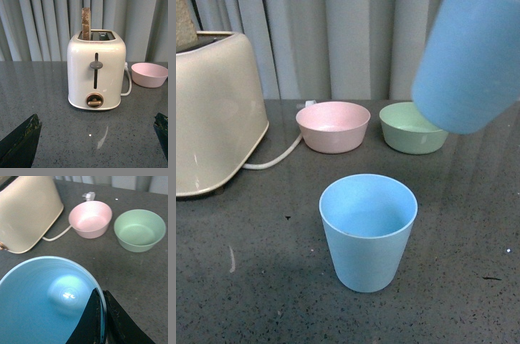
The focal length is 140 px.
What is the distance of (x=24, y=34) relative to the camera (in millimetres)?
619

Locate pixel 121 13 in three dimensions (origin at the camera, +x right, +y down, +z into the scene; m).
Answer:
(0.156, -0.293, 0.586)

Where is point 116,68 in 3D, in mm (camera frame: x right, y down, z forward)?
(65, -31, 281)

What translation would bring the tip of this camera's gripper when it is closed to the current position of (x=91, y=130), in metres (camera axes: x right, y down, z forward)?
(0.008, 0.074, 0.190)

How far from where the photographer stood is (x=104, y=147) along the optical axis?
0.255m

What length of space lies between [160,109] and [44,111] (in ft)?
0.956

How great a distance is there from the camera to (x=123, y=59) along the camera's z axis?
0.919ft

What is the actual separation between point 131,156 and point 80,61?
194 millimetres

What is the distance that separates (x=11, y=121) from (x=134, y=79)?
0.377 meters

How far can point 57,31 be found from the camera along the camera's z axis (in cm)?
59.3

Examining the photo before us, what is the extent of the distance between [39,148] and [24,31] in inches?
20.95

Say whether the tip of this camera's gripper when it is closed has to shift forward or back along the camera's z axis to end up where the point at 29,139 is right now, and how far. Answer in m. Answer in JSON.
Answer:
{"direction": "back", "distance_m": 0.020}

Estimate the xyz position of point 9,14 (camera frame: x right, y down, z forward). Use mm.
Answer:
(-303, -285, 568)

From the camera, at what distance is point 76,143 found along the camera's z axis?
0.263 m

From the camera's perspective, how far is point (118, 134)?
0.281 meters

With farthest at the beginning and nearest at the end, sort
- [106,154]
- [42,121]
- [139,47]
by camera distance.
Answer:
[139,47] > [42,121] > [106,154]

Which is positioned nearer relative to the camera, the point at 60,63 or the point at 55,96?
the point at 55,96

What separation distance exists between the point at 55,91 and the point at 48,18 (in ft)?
1.052

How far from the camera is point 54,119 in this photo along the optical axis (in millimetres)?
317

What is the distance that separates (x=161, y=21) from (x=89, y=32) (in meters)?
0.424

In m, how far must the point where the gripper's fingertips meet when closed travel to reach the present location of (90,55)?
0.183

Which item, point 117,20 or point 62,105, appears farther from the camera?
point 117,20

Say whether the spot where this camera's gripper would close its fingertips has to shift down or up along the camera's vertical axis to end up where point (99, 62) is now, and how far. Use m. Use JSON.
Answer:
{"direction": "up", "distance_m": 0.063}

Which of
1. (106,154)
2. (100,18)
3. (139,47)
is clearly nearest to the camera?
(106,154)

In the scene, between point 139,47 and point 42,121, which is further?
point 139,47

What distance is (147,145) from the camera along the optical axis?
26.0cm

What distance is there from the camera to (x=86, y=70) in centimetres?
28.0
